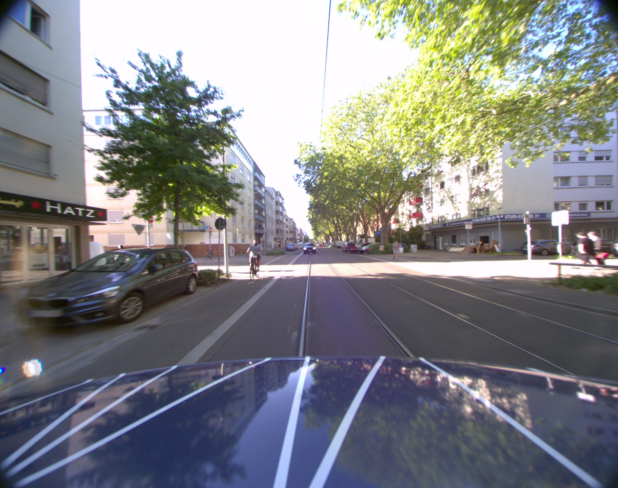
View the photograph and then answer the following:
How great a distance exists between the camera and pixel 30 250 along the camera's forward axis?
867 centimetres

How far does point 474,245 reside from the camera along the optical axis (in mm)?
29001

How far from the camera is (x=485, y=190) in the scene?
89.9 ft

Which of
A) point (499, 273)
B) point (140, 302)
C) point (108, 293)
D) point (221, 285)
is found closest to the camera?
point (108, 293)

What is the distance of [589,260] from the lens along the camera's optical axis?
10.4 meters

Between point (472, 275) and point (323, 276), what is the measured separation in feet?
24.5

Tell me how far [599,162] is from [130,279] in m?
42.4

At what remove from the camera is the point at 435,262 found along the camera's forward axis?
1708cm

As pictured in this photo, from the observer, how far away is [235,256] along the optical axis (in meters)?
28.8

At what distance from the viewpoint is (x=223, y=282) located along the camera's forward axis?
33.0 feet

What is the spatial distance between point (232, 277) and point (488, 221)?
27720mm

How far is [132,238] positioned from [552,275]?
35.3 m

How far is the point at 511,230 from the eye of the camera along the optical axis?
2458cm

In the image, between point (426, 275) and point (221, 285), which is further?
point (426, 275)

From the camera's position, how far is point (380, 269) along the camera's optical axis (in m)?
13.8

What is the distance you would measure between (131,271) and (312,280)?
6403 millimetres

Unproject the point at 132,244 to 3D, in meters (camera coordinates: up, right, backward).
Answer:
(-0.05, -20.50, -25.67)

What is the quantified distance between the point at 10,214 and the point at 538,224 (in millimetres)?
38804

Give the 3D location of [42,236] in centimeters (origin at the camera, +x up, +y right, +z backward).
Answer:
(37, -1280, -1058)

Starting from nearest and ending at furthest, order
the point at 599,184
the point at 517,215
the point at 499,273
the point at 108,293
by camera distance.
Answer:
1. the point at 108,293
2. the point at 499,273
3. the point at 517,215
4. the point at 599,184

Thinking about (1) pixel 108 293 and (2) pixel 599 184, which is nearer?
(1) pixel 108 293

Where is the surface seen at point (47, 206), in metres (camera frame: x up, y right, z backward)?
(1.46, -10.28, -8.68)

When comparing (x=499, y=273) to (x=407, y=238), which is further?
(x=407, y=238)
